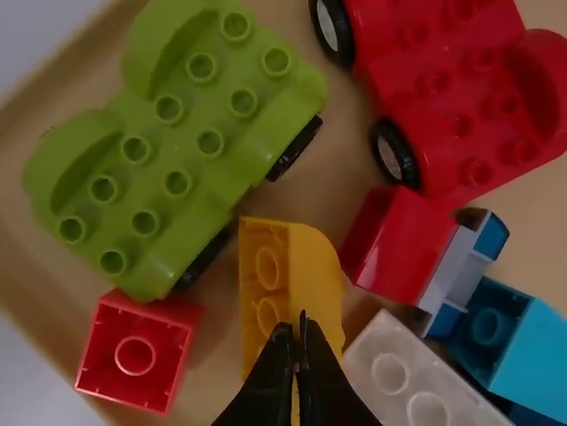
<question>What forward distance along the gripper's pointing direction separates the fingertips from the yellow block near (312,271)? Roughly is fine. Use a full sentence.</question>
<answer>The forward offset of the yellow block from the gripper's fingertips along the gripper's pointing direction is 1 cm.</answer>
<question>Does the hand have to go higher or lower in its camera image to point at the yellow block? Use a full sentence.</question>
<answer>As shown by the wrist cam, the gripper reaches the yellow block in aim by moving up.</answer>
